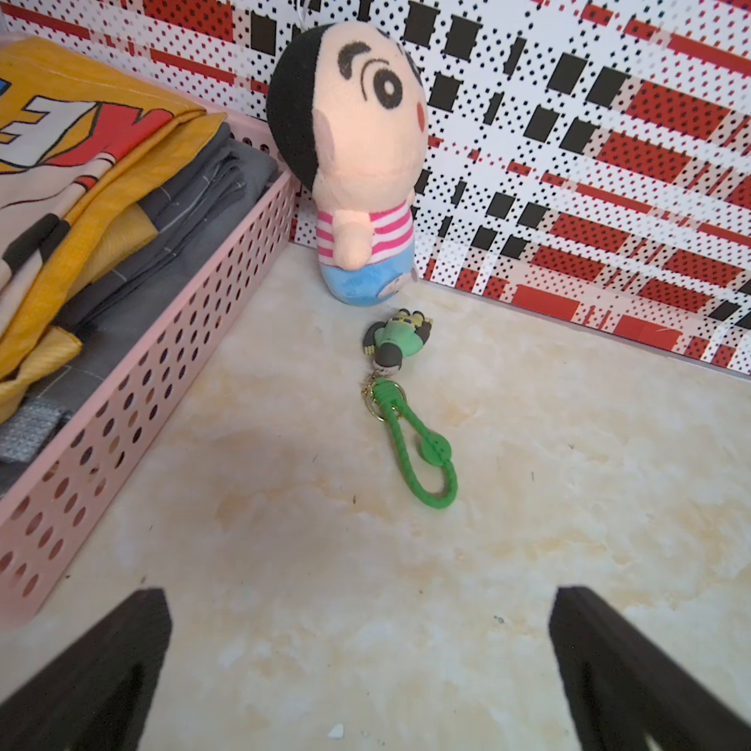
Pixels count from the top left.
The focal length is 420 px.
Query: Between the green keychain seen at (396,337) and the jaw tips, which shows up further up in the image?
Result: The green keychain seen at (396,337)
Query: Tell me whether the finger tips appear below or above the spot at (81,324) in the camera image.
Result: Below
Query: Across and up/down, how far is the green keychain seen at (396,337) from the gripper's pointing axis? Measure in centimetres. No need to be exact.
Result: Right: 3 centimetres, down: 4 centimetres
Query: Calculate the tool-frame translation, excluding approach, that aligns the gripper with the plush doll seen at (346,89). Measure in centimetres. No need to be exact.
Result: Left: 1 centimetre, up: 11 centimetres
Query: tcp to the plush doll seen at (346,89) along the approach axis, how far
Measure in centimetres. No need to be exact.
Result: Approximately 22 centimetres
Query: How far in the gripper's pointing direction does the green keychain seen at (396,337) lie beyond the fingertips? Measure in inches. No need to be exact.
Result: Approximately 9 inches
